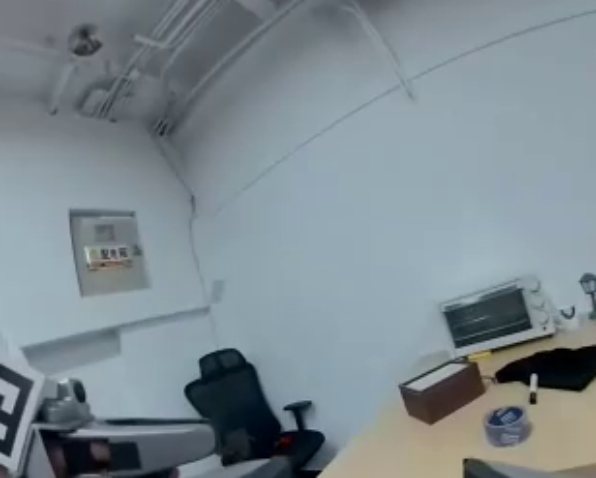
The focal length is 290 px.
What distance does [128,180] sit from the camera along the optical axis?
7.151 feet

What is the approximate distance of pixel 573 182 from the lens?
0.94 m

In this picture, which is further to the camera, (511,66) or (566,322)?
(511,66)

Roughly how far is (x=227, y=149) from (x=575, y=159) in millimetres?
2145

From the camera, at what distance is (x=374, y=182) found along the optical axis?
1.53 m

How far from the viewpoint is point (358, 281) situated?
5.043ft

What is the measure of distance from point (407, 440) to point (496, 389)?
0.30m

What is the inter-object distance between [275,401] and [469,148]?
1.97 metres

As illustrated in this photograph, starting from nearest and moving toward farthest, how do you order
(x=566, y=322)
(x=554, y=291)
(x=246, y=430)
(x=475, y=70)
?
1. (x=566, y=322)
2. (x=554, y=291)
3. (x=475, y=70)
4. (x=246, y=430)

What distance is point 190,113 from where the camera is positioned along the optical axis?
8.246ft

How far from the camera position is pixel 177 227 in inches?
90.60

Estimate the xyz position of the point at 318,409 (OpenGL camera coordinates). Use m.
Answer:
(0.091, -1.077, -1.662)

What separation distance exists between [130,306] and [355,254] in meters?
1.43

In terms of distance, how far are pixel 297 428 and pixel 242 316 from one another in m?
0.88

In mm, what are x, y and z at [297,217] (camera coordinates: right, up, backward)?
(-7, 129, -1823)

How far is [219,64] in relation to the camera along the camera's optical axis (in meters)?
2.17

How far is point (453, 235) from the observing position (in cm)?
125.4

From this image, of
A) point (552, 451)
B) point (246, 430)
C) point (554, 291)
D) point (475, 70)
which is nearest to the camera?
point (552, 451)

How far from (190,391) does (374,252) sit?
1.37 meters

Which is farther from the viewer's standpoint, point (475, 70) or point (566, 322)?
point (475, 70)

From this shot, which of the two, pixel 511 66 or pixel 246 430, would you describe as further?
pixel 246 430

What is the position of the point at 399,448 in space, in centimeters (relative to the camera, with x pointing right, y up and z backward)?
(21.5, -47.0, -52.0)

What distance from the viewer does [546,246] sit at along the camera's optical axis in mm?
992
